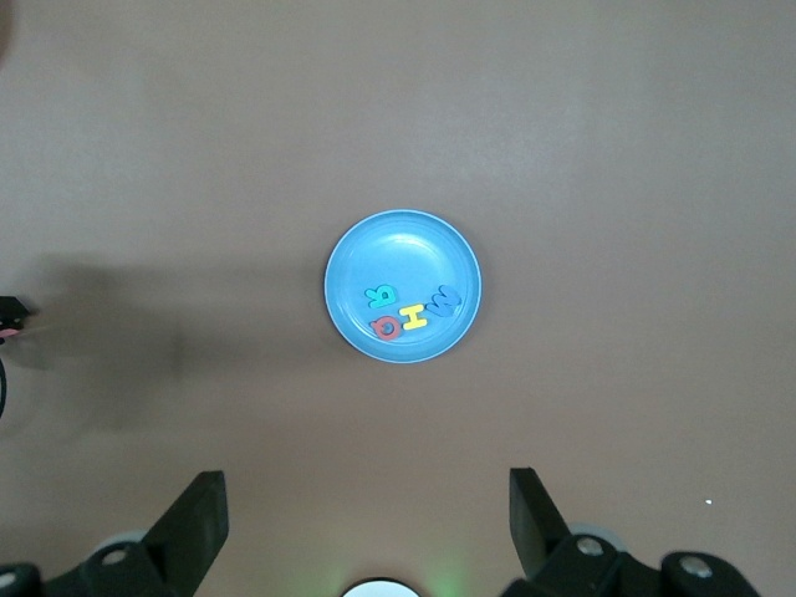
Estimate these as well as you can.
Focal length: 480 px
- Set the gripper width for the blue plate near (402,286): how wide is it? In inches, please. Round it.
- 8 in
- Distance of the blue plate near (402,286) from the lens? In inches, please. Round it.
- 25 in
